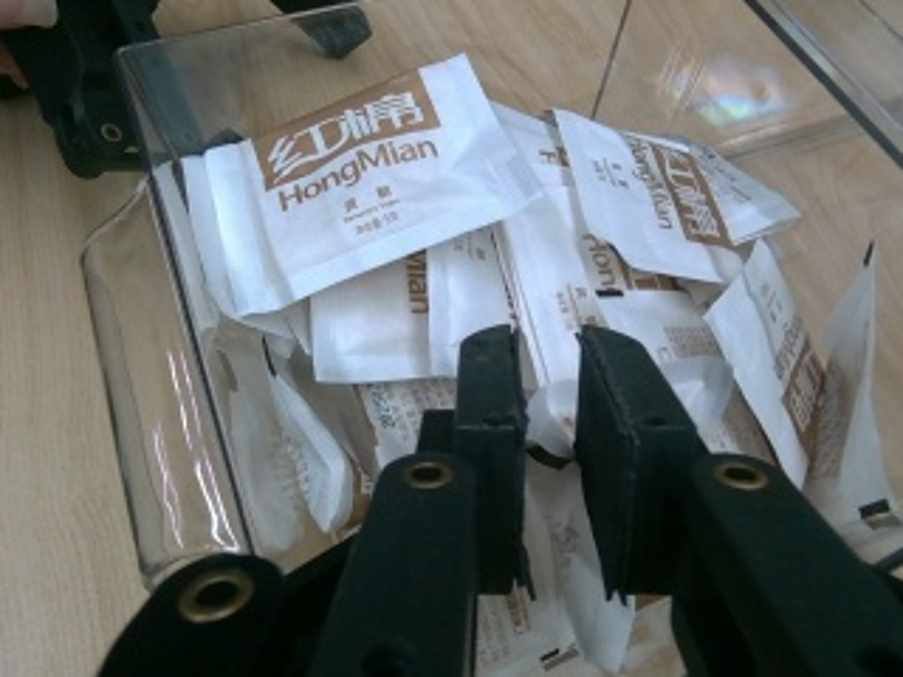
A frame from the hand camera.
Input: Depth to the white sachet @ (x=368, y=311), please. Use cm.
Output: 13.3
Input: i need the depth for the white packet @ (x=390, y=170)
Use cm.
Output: 13.4
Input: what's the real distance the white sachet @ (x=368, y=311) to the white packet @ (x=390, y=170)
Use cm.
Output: 3.1
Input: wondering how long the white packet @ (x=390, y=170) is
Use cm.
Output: 6.6
